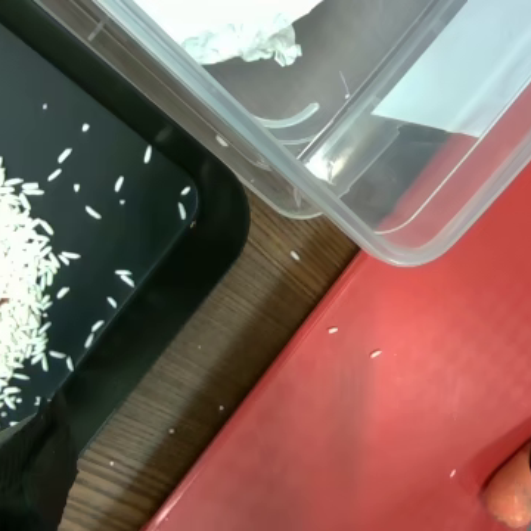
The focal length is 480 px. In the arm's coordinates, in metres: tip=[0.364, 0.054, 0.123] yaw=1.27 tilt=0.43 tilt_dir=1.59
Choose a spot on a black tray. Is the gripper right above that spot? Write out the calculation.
Black tray: at (171, 221)
Spot straight below the gripper: (181, 255)
Error right in the picture ≈ -0.003 m
Error up in the picture ≈ 0.015 m
Picture right, in the arm's axes = (cos(yaw), sin(yaw)) = (cos(1.27), sin(1.27)) = (0.296, 0.955)
Picture up, in the arm's axes = (-sin(yaw), cos(yaw)) = (-0.955, 0.296)
Move = error right × picture right + error up × picture up = -0.003 × (0.296, 0.955) + 0.015 × (-0.955, 0.296) = (-0.015, 0.002) m
Goal = tip + move = (0.364, 0.054) + (-0.015, 0.002) = (0.349, 0.056) m
Length of the move = √((-0.015)² + 0.002²) = 0.015 m
Lined up (within 0.02 m)? 0.015 < 0.02, so yes
